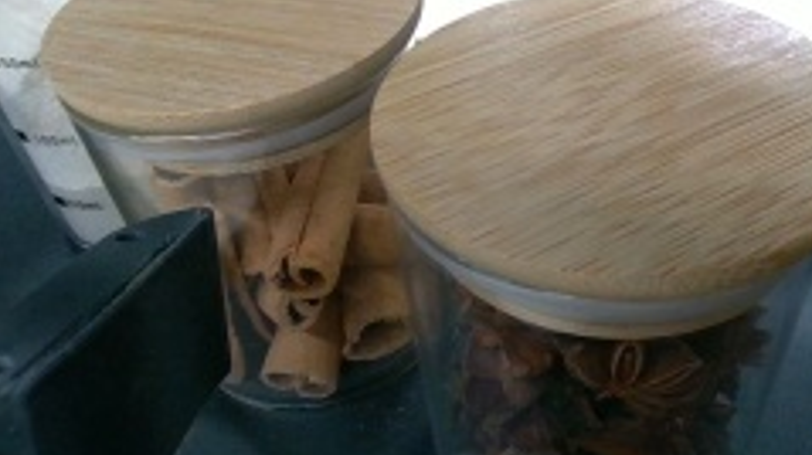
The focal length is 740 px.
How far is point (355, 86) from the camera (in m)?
0.119
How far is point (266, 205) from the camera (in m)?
0.127
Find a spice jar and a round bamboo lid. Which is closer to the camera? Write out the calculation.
Spice jar: at (626, 134), depth ≈ 10.1 cm
Round bamboo lid: at (246, 25), depth ≈ 12.6 cm
Comparison: 10.1 < 12.6
Answer: spice jar
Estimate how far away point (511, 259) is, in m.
0.084
